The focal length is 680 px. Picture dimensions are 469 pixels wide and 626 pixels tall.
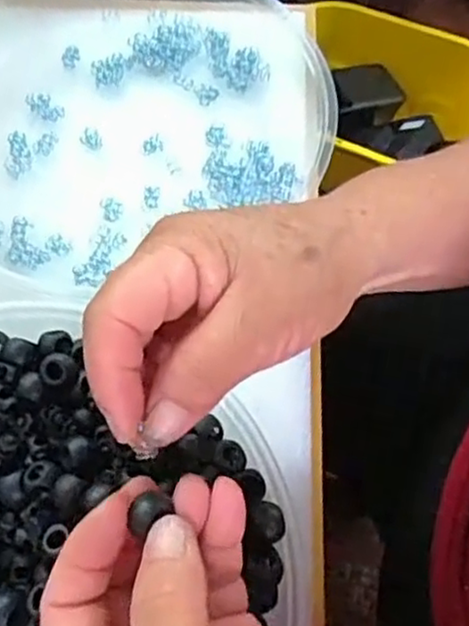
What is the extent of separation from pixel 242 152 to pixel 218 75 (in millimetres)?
63

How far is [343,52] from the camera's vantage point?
0.71 m

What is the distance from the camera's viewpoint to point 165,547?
0.21 m

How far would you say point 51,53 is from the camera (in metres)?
0.43

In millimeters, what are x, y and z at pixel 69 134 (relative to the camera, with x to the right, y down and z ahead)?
(-101, -109, 397)

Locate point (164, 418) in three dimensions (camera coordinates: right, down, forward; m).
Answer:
(-0.023, 0.033, 0.220)

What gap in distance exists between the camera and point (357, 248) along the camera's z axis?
0.24m

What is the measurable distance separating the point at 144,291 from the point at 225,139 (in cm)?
21.2

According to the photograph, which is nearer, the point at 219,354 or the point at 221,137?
the point at 219,354

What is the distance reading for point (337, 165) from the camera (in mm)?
608

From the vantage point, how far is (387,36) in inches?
27.17

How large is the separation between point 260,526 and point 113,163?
22.3cm

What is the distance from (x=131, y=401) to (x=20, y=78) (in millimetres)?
284

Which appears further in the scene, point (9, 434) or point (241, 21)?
point (241, 21)

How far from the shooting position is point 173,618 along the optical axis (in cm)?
19.5

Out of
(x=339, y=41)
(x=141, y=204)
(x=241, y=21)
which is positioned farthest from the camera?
(x=339, y=41)

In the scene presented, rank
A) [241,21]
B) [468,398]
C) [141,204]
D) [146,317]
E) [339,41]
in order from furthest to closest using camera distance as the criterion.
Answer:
[339,41] → [468,398] → [241,21] → [141,204] → [146,317]

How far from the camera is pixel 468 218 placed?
10.98 inches

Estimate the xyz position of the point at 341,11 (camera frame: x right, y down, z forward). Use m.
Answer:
(0.107, -0.308, 0.682)

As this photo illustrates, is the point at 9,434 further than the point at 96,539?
Yes

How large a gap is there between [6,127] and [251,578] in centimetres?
28.9

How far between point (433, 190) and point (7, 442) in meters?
0.21

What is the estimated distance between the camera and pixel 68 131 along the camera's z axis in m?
0.40
